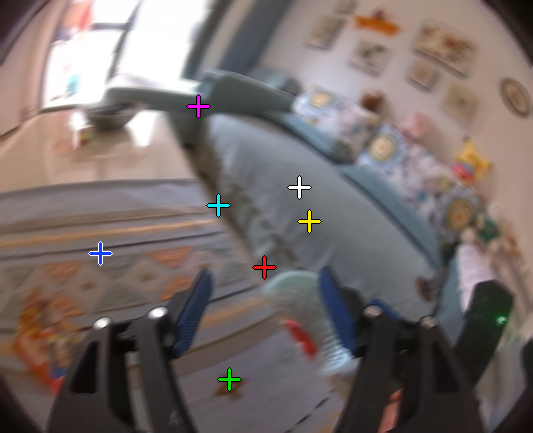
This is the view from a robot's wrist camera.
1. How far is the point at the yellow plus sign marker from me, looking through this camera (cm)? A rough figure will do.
67
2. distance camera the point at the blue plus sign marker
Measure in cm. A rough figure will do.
24
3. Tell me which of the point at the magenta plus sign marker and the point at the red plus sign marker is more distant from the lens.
point at the magenta plus sign marker
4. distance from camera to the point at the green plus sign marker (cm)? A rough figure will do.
20
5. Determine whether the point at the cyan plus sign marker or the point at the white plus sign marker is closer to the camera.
point at the white plus sign marker
